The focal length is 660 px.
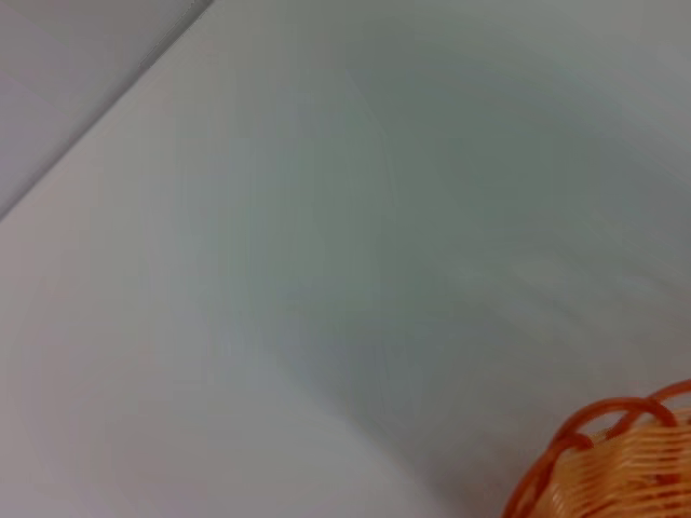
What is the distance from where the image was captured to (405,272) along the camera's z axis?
10.61 inches

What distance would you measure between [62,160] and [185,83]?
6.6 centimetres

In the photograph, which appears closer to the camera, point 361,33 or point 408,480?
point 408,480

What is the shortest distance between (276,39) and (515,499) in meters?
0.22

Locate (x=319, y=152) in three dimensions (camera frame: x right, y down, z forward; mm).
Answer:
(-8, -48, 289)

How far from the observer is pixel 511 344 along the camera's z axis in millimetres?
257

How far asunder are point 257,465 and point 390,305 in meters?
0.08

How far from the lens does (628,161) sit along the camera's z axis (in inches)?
10.93

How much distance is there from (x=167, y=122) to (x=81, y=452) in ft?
0.48

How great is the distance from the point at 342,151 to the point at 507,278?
0.09 metres

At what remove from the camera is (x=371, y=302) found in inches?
10.50

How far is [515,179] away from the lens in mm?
279

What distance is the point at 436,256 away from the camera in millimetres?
271

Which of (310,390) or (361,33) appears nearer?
(310,390)

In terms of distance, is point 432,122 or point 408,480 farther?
point 432,122

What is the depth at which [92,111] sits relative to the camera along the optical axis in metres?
0.31

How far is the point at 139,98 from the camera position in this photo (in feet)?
1.00

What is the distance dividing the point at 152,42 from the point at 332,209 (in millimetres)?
116

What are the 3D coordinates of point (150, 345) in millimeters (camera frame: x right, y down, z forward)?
(-78, 35, 273)

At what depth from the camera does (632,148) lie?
279 mm

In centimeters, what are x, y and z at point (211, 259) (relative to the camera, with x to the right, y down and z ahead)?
(-5.4, -0.1, 28.0)
